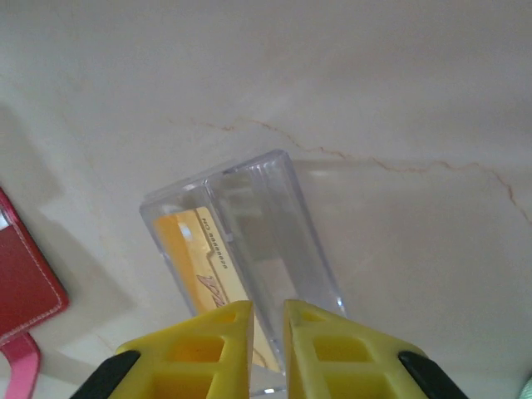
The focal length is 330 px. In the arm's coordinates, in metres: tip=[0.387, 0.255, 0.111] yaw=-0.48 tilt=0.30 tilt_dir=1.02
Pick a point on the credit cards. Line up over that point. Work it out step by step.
Credit cards: pixel (193, 253)
Where the gripper would land: (264, 231)
Offset right in the picture ≈ -0.036 m
Offset up in the picture ≈ -0.005 m
Picture right, in the arm's axes = (cos(yaw), sin(yaw)) = (cos(-0.48), sin(-0.48)) = (0.887, -0.462)
Picture up, in the arm's axes = (-sin(yaw), cos(yaw)) = (0.462, 0.887)
Move = offset right * picture right + offset up * picture up = -0.036 * (0.887, -0.462) + (-0.005) * (0.462, 0.887) = (-0.034, 0.012) m
Goal = tip + move = (0.387, 0.255) + (-0.034, 0.012) = (0.353, 0.267) m
Length of the move = sqrt((-0.034)^2 + 0.012^2) = 0.036 m
Lined up before moving (within 0.02 m)? 0.036 >= 0.02, so no
